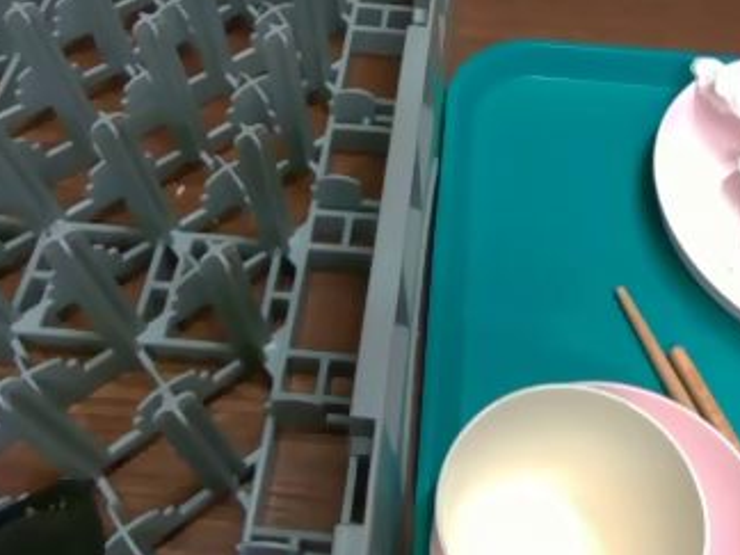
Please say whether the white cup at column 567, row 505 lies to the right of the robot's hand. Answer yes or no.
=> yes
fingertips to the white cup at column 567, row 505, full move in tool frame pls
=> 1.2 in right, then 3.3 in down, then 3.5 in forward
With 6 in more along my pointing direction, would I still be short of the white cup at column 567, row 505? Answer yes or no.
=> no
